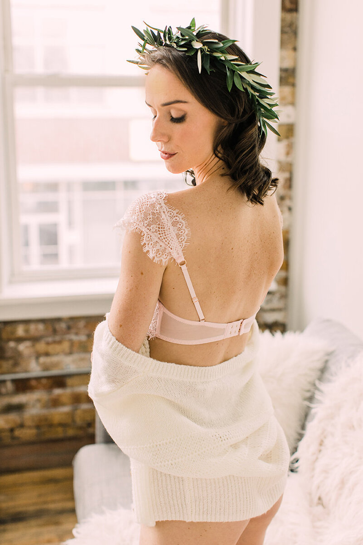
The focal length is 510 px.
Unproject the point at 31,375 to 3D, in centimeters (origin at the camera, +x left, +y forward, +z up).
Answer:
(76, 259, -52)

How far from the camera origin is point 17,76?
2432mm

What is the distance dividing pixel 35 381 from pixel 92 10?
1877 mm

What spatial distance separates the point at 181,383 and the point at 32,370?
68.2 inches

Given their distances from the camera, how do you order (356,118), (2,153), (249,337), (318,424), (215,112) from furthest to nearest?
(2,153), (356,118), (318,424), (249,337), (215,112)

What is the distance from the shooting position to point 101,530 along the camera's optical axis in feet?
5.13

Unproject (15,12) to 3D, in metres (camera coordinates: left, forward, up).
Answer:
(0.79, 2.42, 1.24)

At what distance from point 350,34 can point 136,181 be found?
1258 mm

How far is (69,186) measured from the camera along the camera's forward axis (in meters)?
2.66

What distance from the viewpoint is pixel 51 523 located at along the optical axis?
2271mm

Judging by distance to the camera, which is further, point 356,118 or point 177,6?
point 177,6

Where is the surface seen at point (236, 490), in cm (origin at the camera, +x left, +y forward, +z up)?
(-12, 110, -47)

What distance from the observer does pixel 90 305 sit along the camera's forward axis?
257 centimetres

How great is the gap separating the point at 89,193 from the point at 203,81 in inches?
70.7

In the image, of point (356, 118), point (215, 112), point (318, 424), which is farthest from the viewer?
point (356, 118)

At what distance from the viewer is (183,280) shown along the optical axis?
100 centimetres

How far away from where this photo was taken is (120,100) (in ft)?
8.59

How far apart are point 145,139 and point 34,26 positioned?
2.47ft

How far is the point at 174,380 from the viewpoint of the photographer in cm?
107

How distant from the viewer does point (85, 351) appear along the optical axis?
2660mm

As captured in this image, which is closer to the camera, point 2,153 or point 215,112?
point 215,112

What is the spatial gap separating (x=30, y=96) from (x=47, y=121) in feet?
0.46

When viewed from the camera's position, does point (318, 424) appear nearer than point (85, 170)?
Yes
